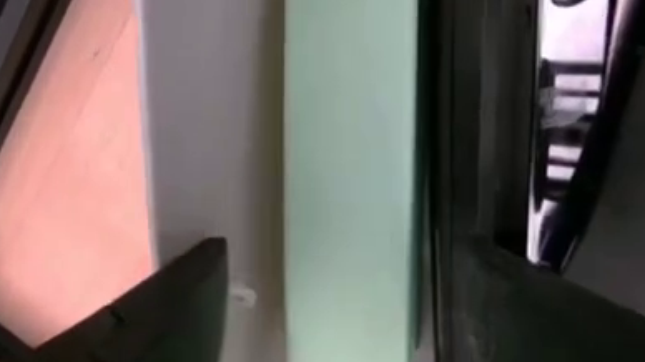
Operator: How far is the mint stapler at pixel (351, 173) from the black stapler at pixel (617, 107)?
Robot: 5.5 cm
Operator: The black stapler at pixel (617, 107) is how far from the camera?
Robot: 11.1 cm
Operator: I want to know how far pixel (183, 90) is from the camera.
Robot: 9.0 cm
